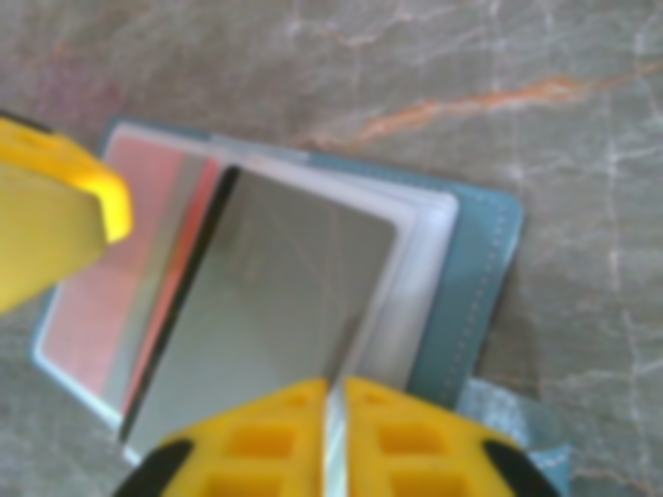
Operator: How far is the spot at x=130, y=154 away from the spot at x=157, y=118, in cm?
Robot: 1.9
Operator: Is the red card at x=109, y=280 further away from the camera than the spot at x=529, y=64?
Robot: yes
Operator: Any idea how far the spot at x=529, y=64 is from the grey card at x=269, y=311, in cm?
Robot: 8.9
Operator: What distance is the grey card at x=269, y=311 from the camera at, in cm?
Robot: 10.7
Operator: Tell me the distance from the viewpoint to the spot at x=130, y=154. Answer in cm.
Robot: 15.0
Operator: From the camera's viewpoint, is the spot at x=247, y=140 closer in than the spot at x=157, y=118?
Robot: yes
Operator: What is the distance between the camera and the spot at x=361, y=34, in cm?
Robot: 12.1
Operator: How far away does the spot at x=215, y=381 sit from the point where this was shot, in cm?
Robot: 11.0
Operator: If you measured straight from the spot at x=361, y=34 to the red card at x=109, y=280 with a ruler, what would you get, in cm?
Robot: 11.7
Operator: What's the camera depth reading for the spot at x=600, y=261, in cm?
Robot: 8.4
